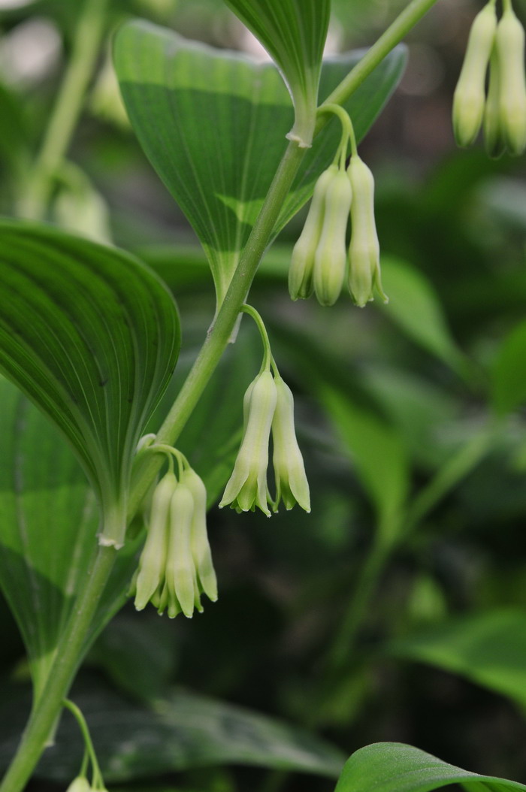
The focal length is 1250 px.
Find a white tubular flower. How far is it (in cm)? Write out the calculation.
Location: (363, 237)
Endpoints: (356, 155), (363, 306)
Apparent span = √((363 − 356)² + (306 − 155)²) = 151 px
True span ≈ 2.2 cm
Distance = focal length × true span ÷ apparent span = 1250 × 2.2 ÷ 151 = 18.2 cm
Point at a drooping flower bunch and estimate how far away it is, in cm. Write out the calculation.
Location: (256, 443)
Endpoints: (251, 307), (268, 516)
Apparent span = √((268 − 251)² + (516 − 307)²) = 210 px
True span ≈ 3.1 cm
Distance = focal length × true span ÷ apparent span = 1250 × 3.1 ÷ 210 = 18.5 cm
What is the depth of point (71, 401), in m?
0.18
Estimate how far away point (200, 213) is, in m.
0.20
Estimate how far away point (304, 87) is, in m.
0.18
